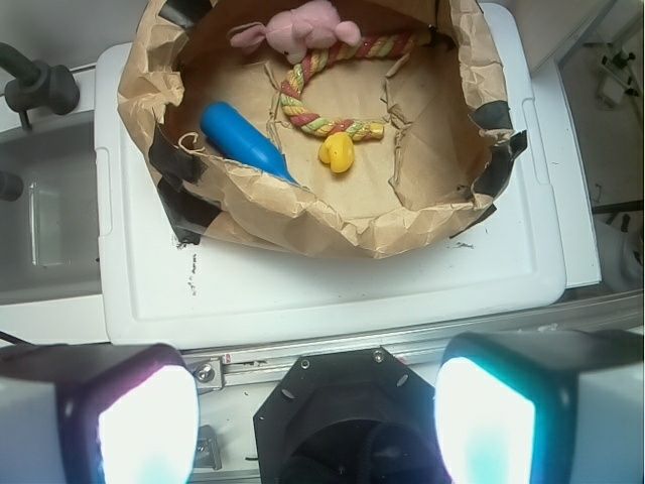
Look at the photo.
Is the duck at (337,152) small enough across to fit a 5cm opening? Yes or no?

yes

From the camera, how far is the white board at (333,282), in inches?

The white board at (333,282) is at a depth of 11.9in.

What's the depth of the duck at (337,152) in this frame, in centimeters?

Along the camera's viewing axis, the duck at (337,152) is 28.4cm out.

